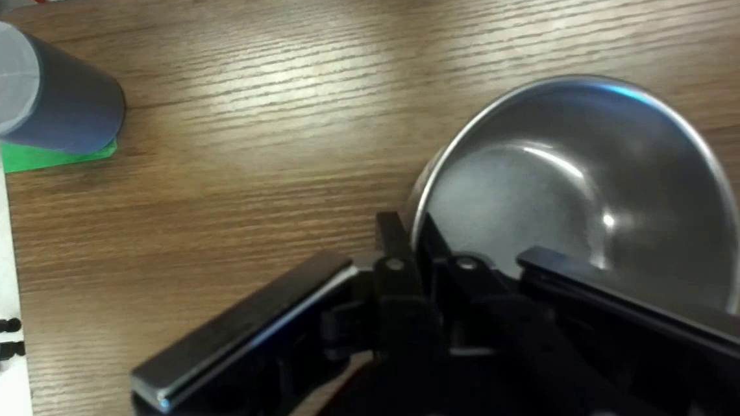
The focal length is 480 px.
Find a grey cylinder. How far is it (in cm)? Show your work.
Location: (32, 90)
Opposite edges: (18, 144), (36, 38)
Span in the image = √((36 - 18)² + (144 - 38)²) = 108 px
Physical span ≈ 4.1 cm
Depth = focal length · physical span / span in the image = 480 · 4.1 / 108 = 18.2 cm
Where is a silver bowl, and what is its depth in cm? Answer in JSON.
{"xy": [591, 175], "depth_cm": 19.5}
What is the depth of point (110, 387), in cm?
23.4
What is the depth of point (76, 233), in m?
0.23
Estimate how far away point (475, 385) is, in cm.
8.3
